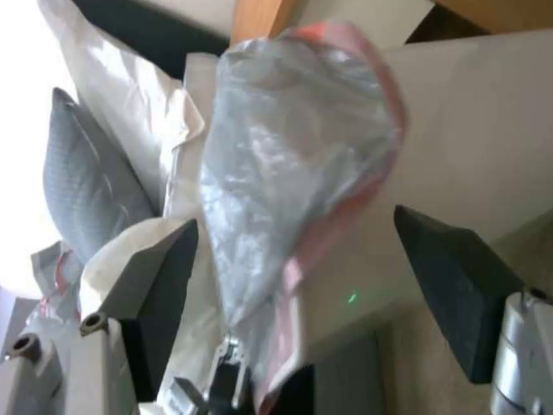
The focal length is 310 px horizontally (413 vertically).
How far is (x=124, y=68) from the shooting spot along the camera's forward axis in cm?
72.2

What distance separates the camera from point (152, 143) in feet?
2.434

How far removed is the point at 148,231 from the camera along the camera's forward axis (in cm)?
51.3

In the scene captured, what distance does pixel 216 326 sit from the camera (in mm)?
542

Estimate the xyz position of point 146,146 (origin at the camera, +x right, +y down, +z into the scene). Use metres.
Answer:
(-0.314, -0.110, 0.748)

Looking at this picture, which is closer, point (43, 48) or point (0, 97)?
point (43, 48)

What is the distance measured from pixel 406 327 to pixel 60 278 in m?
0.926

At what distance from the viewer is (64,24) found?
2.266 ft

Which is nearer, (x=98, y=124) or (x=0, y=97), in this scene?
(x=98, y=124)

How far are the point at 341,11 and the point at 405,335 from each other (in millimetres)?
539

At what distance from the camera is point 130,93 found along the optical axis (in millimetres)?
735

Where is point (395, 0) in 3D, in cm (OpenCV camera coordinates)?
(13.2, -17.1, 34.1)

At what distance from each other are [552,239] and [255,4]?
1.607 feet

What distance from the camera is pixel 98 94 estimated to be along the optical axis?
0.726m

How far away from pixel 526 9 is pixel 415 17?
167mm

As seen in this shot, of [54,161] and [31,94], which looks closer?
[54,161]

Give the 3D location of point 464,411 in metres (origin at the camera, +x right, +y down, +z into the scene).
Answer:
(0.327, 0.265, 0.546)

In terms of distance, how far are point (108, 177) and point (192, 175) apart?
0.657ft

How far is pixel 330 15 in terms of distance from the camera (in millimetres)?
354

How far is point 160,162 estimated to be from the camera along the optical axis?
740 mm

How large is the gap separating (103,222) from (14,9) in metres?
0.450
